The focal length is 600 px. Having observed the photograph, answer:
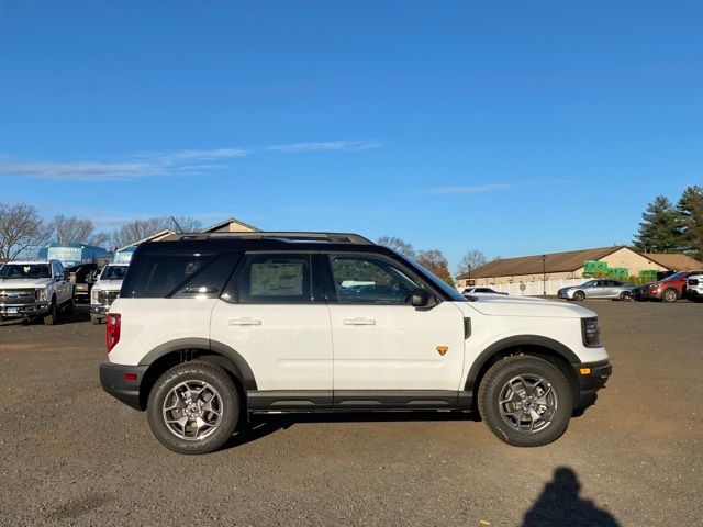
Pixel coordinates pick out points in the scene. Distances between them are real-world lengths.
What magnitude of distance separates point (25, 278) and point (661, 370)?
18.0 m

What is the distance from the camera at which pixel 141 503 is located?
4.24m

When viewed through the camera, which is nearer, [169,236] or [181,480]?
[181,480]

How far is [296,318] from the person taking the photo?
5.39 m

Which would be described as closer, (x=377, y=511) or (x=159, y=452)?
(x=377, y=511)

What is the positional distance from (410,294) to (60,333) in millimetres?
13390

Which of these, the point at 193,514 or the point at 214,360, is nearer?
the point at 193,514

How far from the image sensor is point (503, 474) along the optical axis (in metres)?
4.79

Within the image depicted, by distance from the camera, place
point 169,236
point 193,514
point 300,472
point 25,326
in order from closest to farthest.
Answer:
point 193,514 < point 300,472 < point 169,236 < point 25,326

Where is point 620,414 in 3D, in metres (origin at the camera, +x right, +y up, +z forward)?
(2.98, -1.67, 6.61)

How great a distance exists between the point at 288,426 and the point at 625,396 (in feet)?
14.0

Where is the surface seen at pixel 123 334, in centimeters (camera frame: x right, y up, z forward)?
(-206, -64, 538)

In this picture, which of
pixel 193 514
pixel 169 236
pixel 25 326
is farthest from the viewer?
pixel 25 326

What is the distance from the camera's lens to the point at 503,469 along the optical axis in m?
4.91

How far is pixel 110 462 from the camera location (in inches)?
200

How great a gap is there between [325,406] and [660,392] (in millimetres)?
4745

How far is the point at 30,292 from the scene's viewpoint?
58.7ft

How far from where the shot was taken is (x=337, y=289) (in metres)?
5.57

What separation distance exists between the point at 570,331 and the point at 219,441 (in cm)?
337

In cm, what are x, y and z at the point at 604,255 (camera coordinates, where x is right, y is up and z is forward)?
(3071, 100, 7238)

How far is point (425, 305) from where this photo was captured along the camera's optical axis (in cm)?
546

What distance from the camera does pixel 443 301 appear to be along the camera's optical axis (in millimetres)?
5566

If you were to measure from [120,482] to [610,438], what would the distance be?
4.42m
